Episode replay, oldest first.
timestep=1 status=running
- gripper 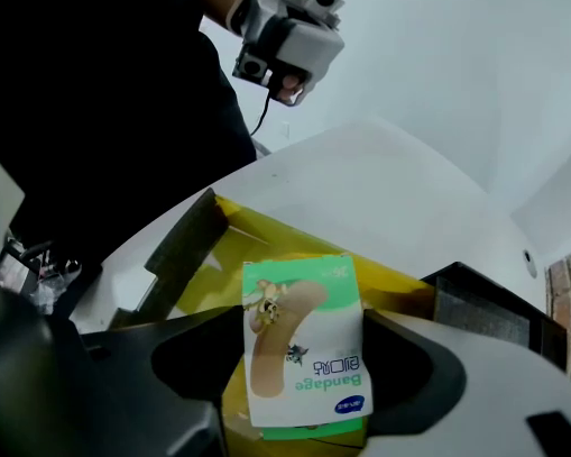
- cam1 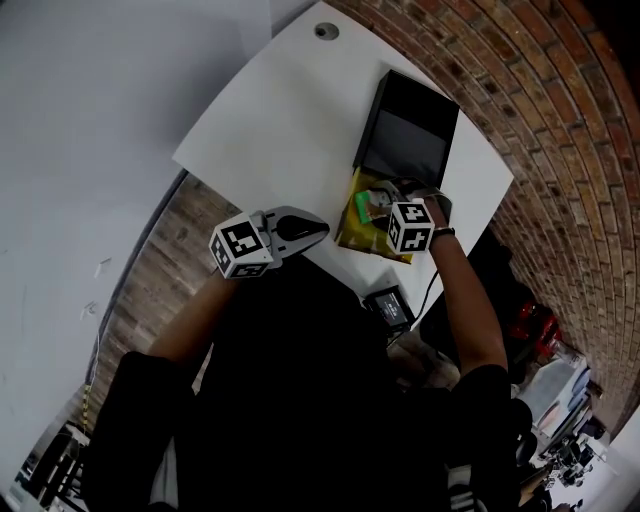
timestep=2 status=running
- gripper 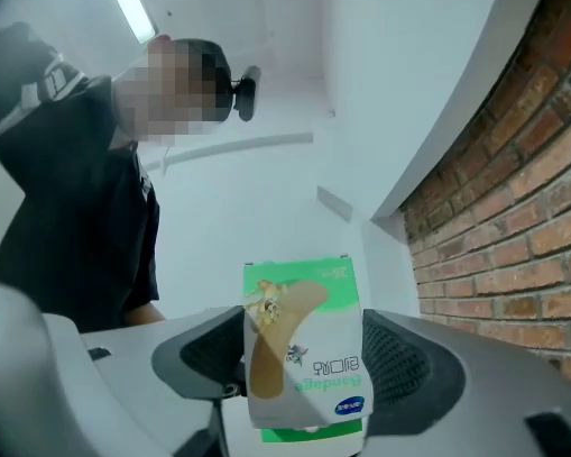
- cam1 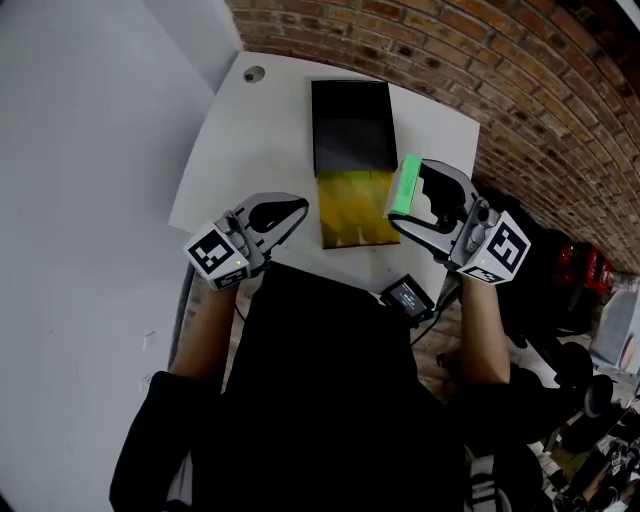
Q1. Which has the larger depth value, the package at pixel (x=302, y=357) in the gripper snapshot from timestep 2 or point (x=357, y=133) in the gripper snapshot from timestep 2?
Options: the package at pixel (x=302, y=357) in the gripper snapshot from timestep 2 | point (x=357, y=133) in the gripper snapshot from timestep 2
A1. point (x=357, y=133) in the gripper snapshot from timestep 2

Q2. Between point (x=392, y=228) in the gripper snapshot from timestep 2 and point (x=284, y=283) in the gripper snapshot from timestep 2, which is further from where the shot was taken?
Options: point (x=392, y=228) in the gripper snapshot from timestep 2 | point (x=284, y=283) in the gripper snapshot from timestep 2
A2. point (x=392, y=228) in the gripper snapshot from timestep 2

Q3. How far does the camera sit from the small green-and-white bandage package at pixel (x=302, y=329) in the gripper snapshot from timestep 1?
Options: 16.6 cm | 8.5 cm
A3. 8.5 cm

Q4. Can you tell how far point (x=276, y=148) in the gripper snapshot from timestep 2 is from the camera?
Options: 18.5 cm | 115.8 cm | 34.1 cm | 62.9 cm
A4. 115.8 cm

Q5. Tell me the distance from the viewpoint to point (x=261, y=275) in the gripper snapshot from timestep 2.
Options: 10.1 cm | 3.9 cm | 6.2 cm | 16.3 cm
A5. 10.1 cm

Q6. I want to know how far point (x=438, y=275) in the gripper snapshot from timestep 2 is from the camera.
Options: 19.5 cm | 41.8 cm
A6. 41.8 cm

